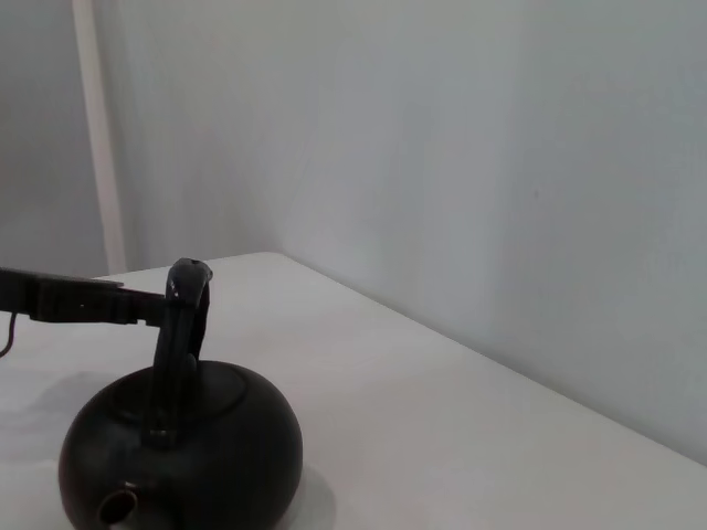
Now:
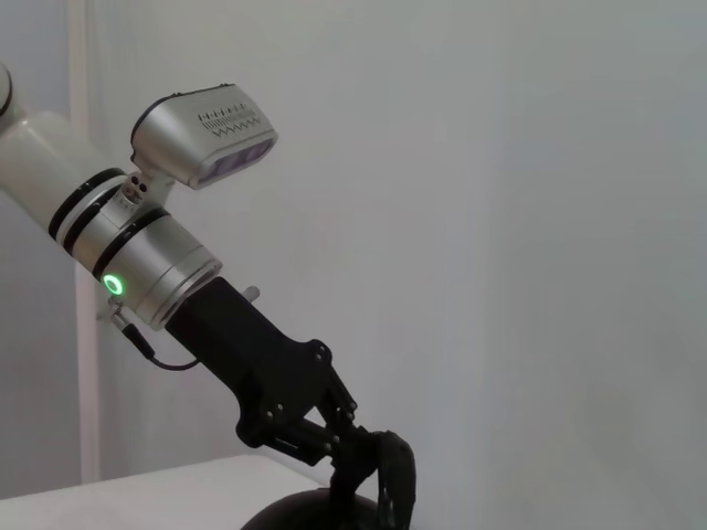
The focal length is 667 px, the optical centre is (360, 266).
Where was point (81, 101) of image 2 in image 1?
out of view
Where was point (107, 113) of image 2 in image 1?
out of view
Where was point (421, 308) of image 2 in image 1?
[437, 90]
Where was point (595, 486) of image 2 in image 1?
[611, 276]
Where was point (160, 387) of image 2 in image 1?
[171, 183]
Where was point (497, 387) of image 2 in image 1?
[515, 175]
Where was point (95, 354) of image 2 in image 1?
[106, 152]
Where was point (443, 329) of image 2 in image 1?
[460, 113]
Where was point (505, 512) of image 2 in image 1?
[513, 303]
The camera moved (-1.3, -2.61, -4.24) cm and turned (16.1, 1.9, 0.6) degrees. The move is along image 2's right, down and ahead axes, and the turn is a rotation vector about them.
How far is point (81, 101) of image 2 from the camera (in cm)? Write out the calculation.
In image 1: out of view, so can't triangulate
Estimated depth ~ 132.2 cm
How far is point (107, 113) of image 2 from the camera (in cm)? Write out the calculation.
In image 1: out of view, so can't triangulate
Estimated depth ~ 124.1 cm
